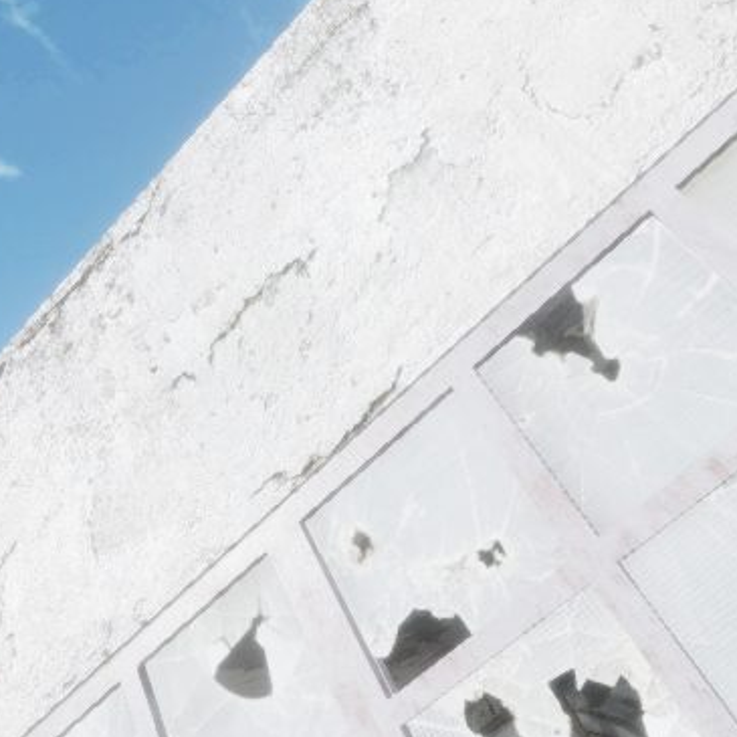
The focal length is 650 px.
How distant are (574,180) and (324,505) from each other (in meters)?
2.18

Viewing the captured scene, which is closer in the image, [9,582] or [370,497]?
[9,582]

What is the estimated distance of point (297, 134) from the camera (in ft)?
14.4

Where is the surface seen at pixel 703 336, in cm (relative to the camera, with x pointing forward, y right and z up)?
(1048, 578, 55)

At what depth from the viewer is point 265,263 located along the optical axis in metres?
4.25

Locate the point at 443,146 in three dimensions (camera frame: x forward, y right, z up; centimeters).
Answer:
(369, 44, 125)

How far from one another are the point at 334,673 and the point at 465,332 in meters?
1.86

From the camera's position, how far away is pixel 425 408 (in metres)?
3.36

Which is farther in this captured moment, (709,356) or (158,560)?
(709,356)

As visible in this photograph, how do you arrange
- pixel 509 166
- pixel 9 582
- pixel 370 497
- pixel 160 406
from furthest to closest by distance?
pixel 370 497 → pixel 9 582 → pixel 160 406 → pixel 509 166

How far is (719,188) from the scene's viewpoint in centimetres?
707

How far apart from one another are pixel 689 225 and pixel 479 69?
1.58m

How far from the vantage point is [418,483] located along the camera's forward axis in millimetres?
9239

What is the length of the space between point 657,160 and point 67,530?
4.32 m

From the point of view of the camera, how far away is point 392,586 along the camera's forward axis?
1238 cm

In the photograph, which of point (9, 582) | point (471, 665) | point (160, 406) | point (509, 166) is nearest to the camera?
point (471, 665)

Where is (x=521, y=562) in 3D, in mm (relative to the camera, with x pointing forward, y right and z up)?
(16570, 4108, -5162)

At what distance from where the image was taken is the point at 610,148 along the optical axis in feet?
10.2

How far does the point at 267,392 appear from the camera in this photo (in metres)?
3.95

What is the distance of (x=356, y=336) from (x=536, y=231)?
1147 mm

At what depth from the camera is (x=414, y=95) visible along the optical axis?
3.90m

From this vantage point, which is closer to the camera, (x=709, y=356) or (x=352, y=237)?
(x=352, y=237)

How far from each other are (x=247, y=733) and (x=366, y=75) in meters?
15.6
